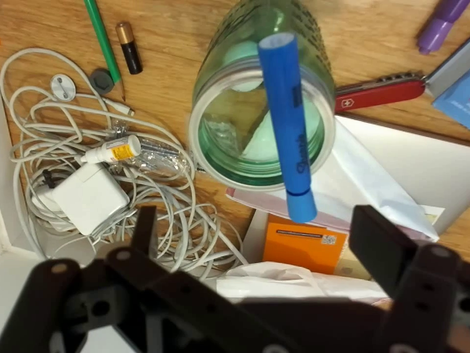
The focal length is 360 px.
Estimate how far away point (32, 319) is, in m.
0.088
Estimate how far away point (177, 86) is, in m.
0.386
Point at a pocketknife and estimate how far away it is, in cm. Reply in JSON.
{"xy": [390, 94], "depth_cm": 33.2}
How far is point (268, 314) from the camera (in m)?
0.091
